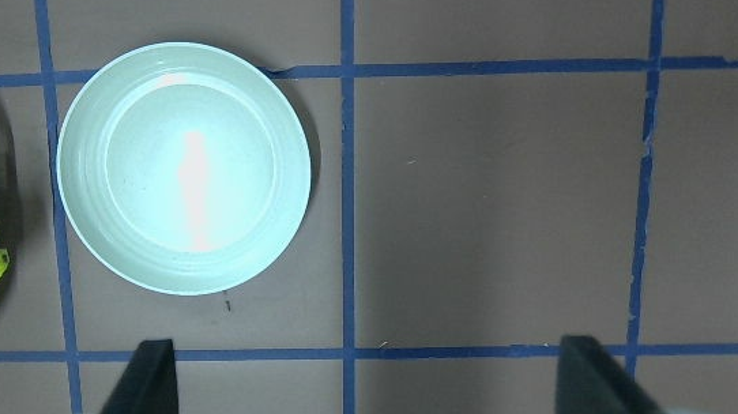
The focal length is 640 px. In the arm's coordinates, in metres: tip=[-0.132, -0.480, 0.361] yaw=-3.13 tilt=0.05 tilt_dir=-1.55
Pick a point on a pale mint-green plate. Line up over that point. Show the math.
Pale mint-green plate: at (183, 162)
Where the gripper would land: (345, 174)
Offset right in the picture ≈ -0.130 m
Offset up in the picture ≈ 0.013 m
Picture right, in the arm's axes = (cos(yaw), sin(yaw)) = (cos(-3.13), sin(-3.13)) = (-1.000, -0.012)
Picture up, in the arm's axes = (-sin(yaw), cos(yaw)) = (0.012, -1.000)
Move = offset right × picture right + offset up × picture up = -0.130 × (-1.000, -0.012) + 0.013 × (0.012, -1.000) = (0.130, -0.011) m
Target = tip + move = (-0.132, -0.480) + (0.130, -0.011) = (-0.002, -0.491) m
Length of the move = √(0.130² + (-0.011)²) = 0.130 m
Lined up already (within 0.02 m)? 0.130 ≥ 0.02, so no
